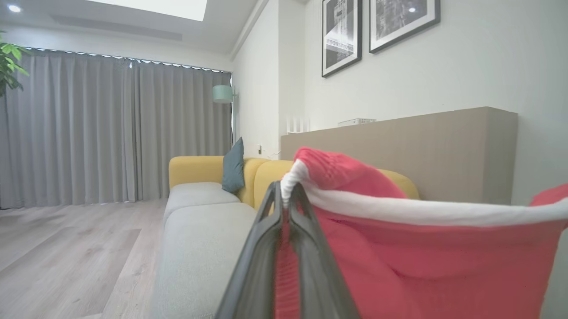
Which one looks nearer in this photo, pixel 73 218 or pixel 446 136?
pixel 446 136

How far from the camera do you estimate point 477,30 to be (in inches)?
32.84

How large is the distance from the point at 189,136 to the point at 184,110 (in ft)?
1.35

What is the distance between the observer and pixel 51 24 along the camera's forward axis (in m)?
2.60

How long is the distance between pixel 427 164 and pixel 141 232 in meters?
2.27

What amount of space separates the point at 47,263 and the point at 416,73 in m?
2.53

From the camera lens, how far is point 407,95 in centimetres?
114.6

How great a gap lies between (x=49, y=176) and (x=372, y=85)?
4.00 m

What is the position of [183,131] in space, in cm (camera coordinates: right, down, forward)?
(-160.2, -60.3, 345.4)

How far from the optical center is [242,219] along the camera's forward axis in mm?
1228

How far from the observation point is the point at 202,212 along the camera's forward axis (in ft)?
4.37

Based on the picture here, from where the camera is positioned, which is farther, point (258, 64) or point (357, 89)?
point (258, 64)

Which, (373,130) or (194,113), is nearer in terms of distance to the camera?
(373,130)

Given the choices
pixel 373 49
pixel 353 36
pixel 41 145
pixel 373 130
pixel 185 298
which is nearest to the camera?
pixel 185 298

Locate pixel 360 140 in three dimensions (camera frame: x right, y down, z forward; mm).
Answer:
(393, -146, 1118)

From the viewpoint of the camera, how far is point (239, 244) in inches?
34.11

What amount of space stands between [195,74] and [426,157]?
11.936 ft

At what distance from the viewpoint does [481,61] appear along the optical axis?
833 millimetres

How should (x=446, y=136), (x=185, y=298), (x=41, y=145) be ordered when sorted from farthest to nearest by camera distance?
(x=41, y=145), (x=446, y=136), (x=185, y=298)

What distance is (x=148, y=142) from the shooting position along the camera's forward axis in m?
3.25

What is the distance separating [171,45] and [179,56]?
185 millimetres

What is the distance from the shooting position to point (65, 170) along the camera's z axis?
283.1 cm

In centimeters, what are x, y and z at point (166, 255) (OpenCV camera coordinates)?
(-45.9, 34.0, 84.0)
